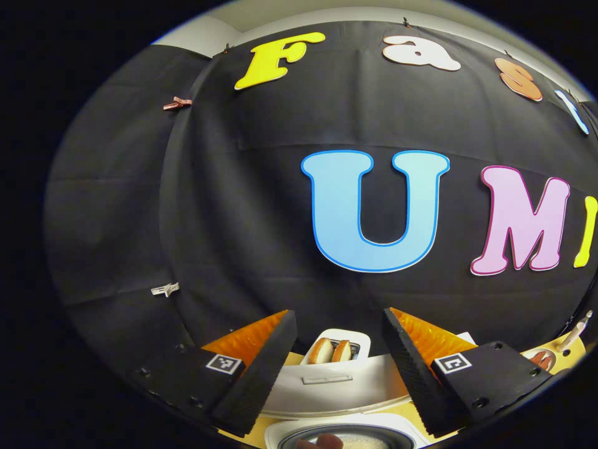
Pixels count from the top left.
The distance from the camera to the surface at (x=298, y=149) comes out to 0.448 meters.
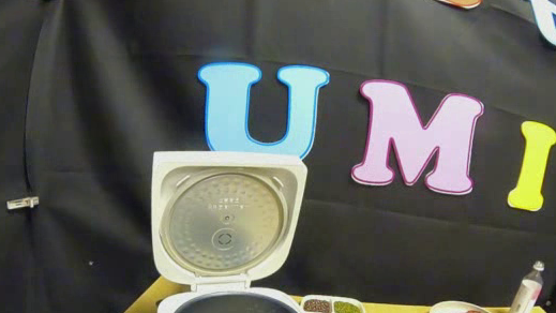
The distance from the camera to the surface at (x=42, y=70) comes out to 0.823 meters.
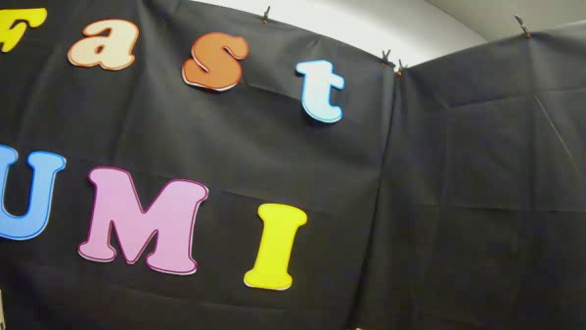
The distance from the camera to the surface at (x=378, y=165) comes out to 1.124 meters.
